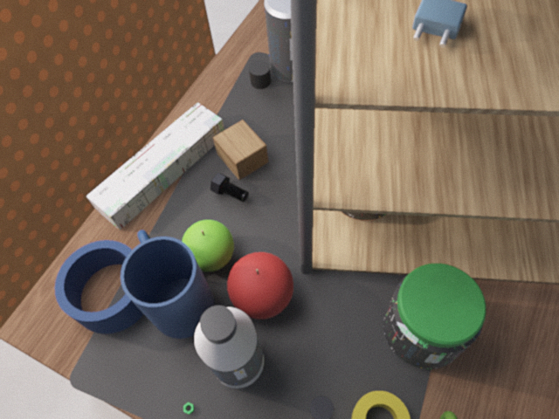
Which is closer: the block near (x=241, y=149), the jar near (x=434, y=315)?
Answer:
the jar
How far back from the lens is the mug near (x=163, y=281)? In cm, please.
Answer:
57.7 cm
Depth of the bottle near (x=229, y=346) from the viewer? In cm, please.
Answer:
43.0 cm
